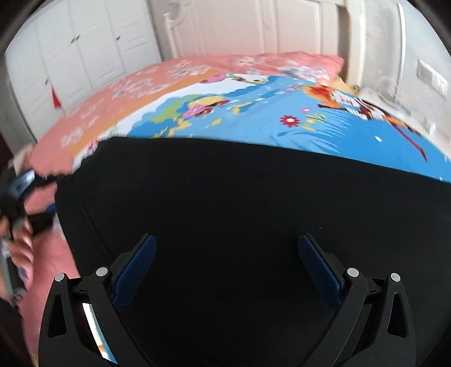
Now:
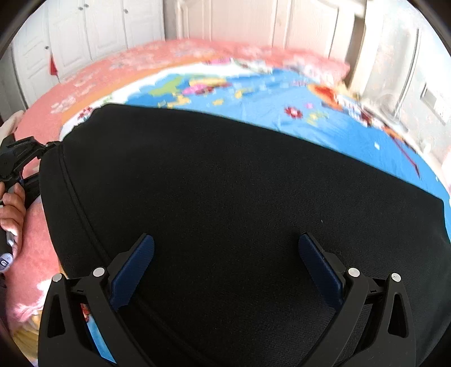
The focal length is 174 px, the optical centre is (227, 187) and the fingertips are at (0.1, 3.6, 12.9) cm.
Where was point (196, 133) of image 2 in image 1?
[193, 159]
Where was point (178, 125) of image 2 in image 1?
[177, 152]
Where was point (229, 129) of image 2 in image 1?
[224, 150]
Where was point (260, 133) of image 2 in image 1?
[255, 150]
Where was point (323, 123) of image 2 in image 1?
[320, 126]
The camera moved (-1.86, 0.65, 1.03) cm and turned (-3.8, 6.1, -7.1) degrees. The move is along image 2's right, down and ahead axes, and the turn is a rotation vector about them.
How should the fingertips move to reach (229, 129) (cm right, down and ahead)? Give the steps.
Same point in image 1: (224, 150)
Lens distortion: small
Corrected for the turn = (224, 150) rotated by (3.8, -6.1, 7.1) degrees = (211, 136)
Parallax in x = 211 - 229 = -18 px
Pixels from centre = 211 - 227 = -16 px
Depth = (focal length × move right - pixels from centre × move ahead) / parallax = (174 × (-1.86) - (-16) × 1.03) / (-18) = (-323.64 - (-16.48)) / (-18) = -307.16 / (-18) = 17.1 cm
Right of the camera ≈ 0.2 cm
Down from the camera ≈ -5.9 cm
From the fingertips = (right, down, depth) - fingertips = (0.2, -5.9, 17.1) - (0.1, 3.6, 12.9) = (0.1, -9.5, 4.2) cm
Between the fingers? no
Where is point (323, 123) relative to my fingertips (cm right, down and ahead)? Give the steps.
Same point in image 1: (320, 126)
Lens distortion: noticeable, but triangulation still works here
Corrected for the turn = (320, 126) rotated by (3.8, -6.1, 7.1) degrees = (306, 127)
Parallax in x = 306 - 323 = -17 px
Pixels from centre = 306 - 227 = 79 px
Depth = (focal length × move right - pixels from centre × move ahead) / parallax = (174 × (-1.86) - 79 × 1.03) / (-17) = (-323.64 - 81.37) / (-17) = -405.01 / (-17) = 23.8 cm
Right of the camera ≈ 15.7 cm
Down from the camera ≈ -10.4 cm
From the fingertips = (right, down, depth) - fingertips = (15.7, -10.4, 23.8) - (0.1, 3.6, 12.9) = (15.6, -14.0, 10.9) cm
Between the fingers? no
